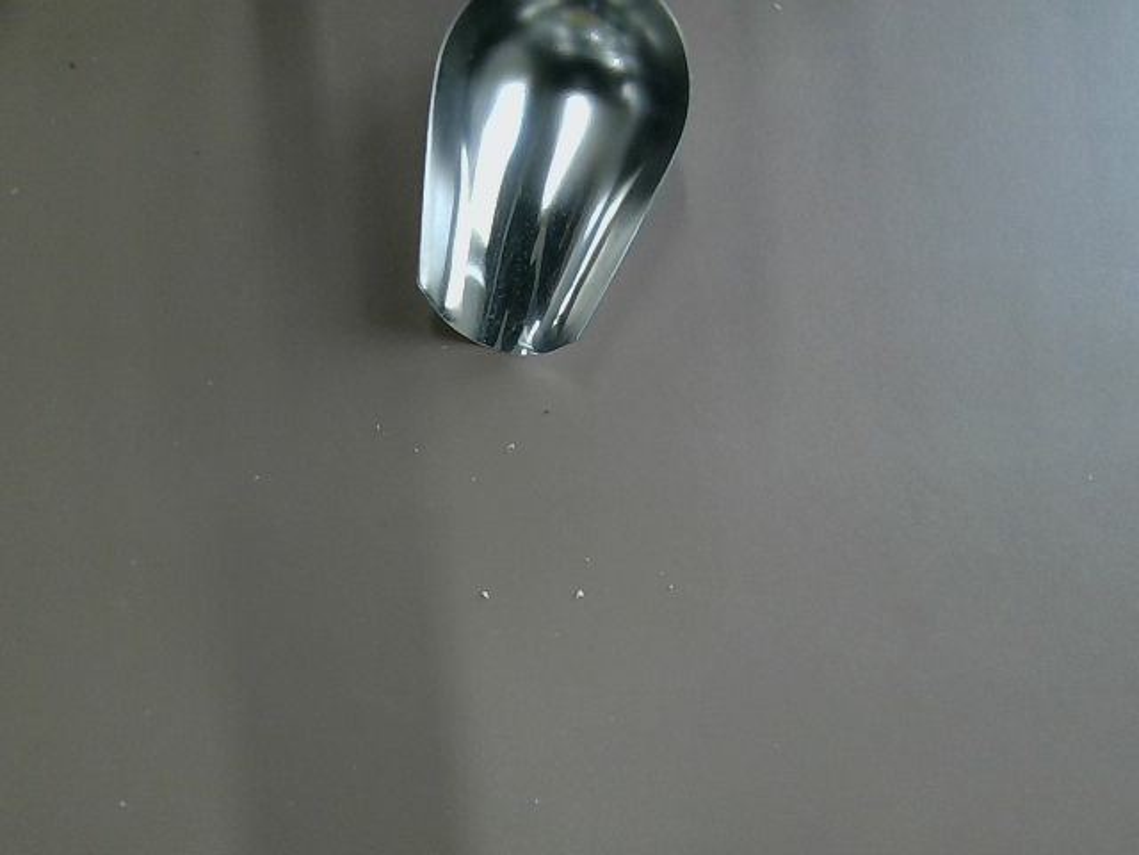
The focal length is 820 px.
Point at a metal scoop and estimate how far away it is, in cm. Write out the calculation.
Pixel: (543, 168)
Endpoints: (423, 163), (661, 183)
Span in the image = √((661 − 423)² + (183 − 163)²) = 239 px
True span ≈ 9.3 cm
Depth = focal length × true span ÷ span in the image = 820 × 9.3 ÷ 239 = 31.9 cm
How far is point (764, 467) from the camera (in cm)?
34.6
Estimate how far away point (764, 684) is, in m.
0.344
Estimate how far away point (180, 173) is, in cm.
34.6
